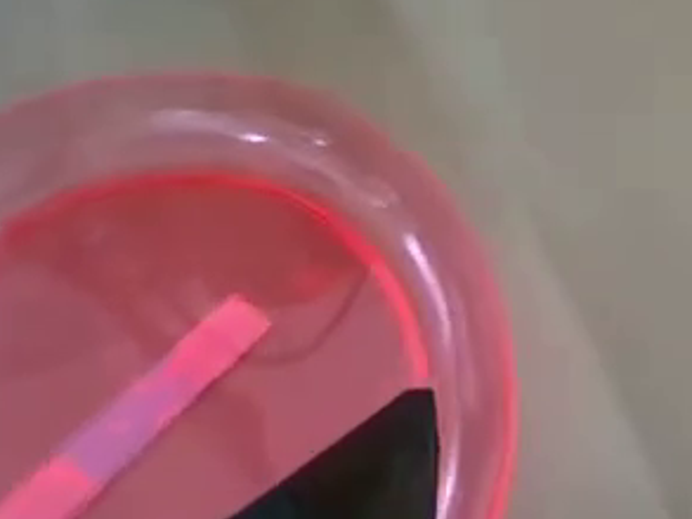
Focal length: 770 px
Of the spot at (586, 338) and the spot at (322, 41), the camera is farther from the spot at (322, 41).
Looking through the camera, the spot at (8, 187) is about two hundred three millimetres away.
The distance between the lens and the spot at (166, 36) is two hundred seventeen millimetres.
